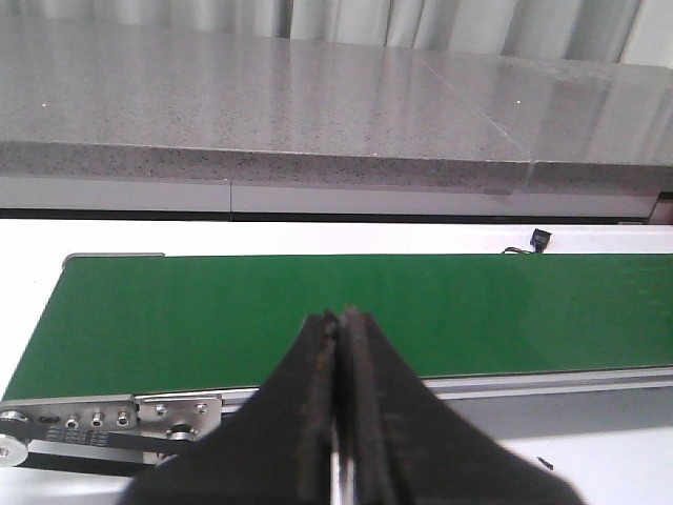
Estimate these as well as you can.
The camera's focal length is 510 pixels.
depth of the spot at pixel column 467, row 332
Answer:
about 39.9 centimetres
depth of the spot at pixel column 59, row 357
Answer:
about 33.8 centimetres
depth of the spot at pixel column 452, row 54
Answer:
about 120.5 centimetres
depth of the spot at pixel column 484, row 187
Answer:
about 66.5 centimetres
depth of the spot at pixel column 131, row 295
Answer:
about 39.9 centimetres
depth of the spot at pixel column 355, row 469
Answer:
about 6.9 centimetres
